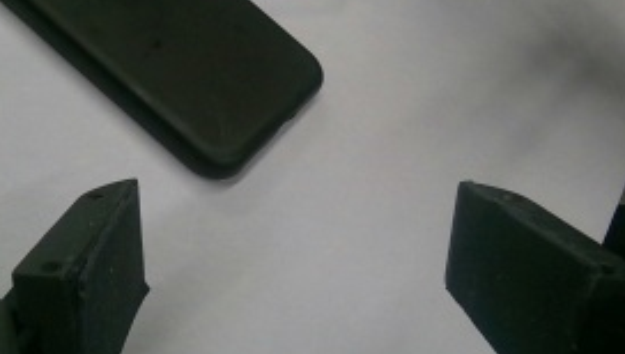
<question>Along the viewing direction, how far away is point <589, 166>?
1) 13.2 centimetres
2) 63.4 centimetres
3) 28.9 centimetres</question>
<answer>3</answer>
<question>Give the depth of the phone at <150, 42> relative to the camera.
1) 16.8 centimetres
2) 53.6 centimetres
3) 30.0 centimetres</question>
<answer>1</answer>
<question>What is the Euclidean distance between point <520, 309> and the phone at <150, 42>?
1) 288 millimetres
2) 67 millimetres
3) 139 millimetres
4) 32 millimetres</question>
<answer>3</answer>
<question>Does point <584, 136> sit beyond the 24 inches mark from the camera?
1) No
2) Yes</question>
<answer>1</answer>
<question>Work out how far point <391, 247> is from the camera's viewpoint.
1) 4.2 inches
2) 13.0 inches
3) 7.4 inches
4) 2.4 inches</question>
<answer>3</answer>
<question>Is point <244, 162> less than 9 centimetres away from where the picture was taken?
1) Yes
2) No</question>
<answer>2</answer>
